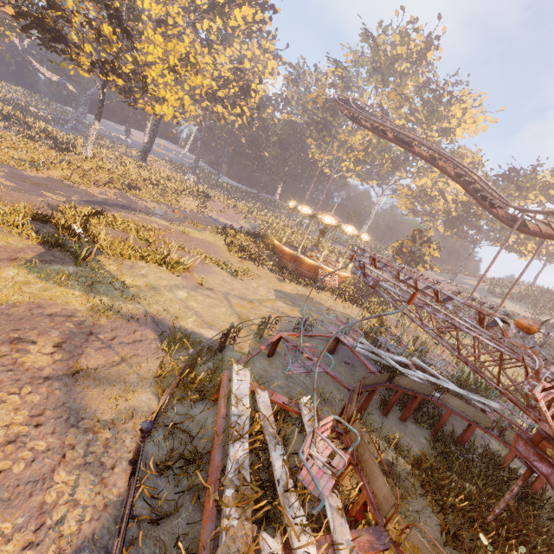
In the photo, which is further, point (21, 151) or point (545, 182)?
point (545, 182)

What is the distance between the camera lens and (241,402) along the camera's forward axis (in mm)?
4930

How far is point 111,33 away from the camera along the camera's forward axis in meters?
19.9

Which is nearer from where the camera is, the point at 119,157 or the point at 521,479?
the point at 521,479

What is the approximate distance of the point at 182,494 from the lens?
11.7 feet

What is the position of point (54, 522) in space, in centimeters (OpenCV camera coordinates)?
(-247, 273, 308)

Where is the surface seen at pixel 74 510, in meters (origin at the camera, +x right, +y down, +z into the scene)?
(-2.36, 2.72, 3.22)

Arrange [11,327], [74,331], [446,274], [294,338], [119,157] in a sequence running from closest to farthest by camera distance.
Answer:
[11,327], [74,331], [294,338], [119,157], [446,274]

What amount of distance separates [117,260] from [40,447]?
773cm

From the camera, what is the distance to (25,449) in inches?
141

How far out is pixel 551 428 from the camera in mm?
3791

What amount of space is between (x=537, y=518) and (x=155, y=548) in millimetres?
8338

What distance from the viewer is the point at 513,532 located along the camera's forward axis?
5.64m

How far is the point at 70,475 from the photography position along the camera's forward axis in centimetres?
350

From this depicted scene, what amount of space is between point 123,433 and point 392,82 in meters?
62.0

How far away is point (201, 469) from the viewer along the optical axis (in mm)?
4363

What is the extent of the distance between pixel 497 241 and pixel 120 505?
52.4 meters

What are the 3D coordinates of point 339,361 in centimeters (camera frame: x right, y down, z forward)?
(245, 329, 1081)

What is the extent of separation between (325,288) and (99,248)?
1536 centimetres

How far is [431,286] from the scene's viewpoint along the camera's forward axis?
283cm

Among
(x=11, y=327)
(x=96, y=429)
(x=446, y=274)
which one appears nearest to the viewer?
(x=96, y=429)

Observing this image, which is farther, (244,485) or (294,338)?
(294,338)

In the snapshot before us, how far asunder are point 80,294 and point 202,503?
609 cm
